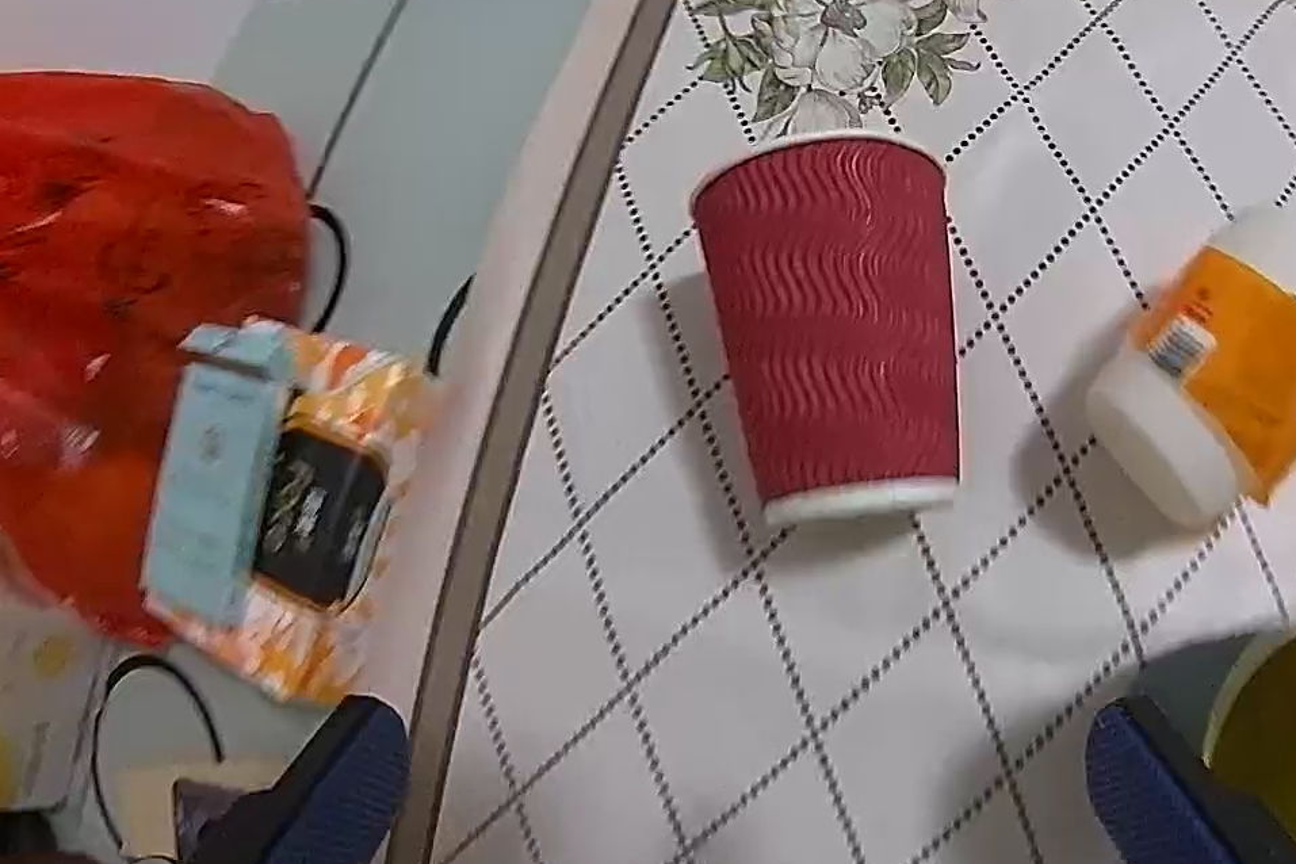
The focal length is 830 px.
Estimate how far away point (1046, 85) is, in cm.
31.2
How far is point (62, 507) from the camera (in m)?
0.265
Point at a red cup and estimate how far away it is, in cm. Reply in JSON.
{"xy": [822, 237], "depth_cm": 23.0}
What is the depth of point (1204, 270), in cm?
22.2
